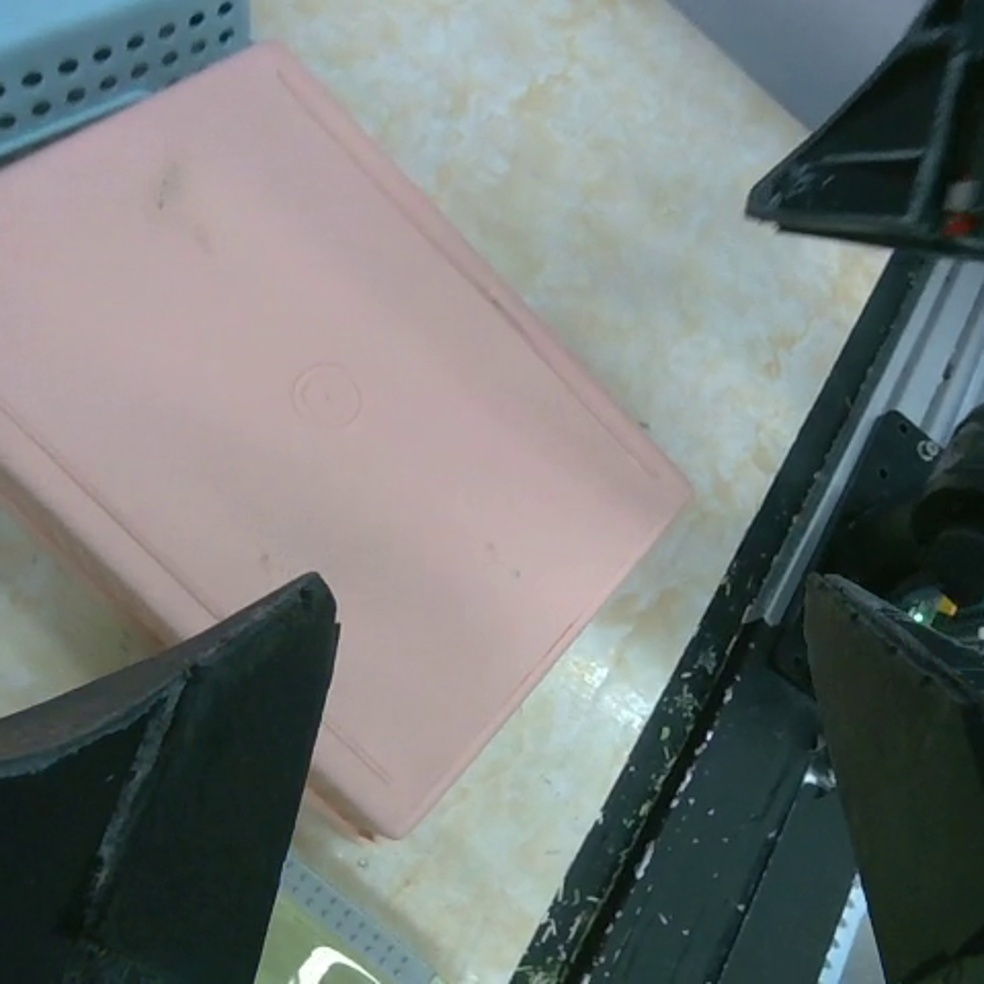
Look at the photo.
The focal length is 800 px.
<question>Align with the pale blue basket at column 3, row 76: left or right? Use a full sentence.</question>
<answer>Relative to my fingers, the pale blue basket is on my left.</answer>
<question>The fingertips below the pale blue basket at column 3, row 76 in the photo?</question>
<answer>Yes.</answer>
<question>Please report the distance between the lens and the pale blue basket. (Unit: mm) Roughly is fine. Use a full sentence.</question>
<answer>Seen from the camera, the pale blue basket lies at a depth of 298 millimetres.</answer>
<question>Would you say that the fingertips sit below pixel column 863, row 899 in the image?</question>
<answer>No.</answer>
